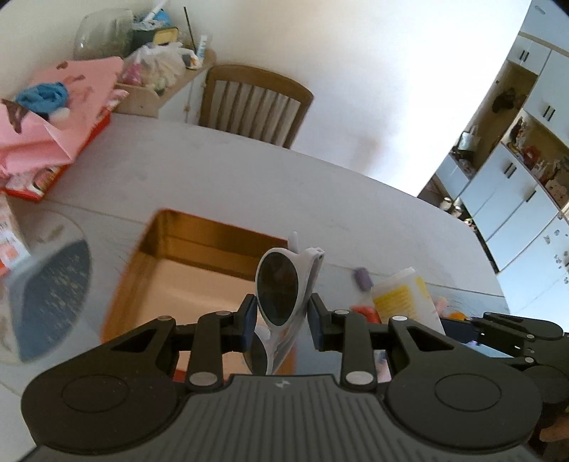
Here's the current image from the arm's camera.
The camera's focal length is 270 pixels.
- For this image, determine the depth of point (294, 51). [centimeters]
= 90.9
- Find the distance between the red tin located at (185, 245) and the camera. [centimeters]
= 33.9
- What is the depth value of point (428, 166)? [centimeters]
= 130.9
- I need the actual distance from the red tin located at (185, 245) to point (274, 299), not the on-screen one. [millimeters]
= 233
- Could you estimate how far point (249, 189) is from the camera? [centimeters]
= 46.7
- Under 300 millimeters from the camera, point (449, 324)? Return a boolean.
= true
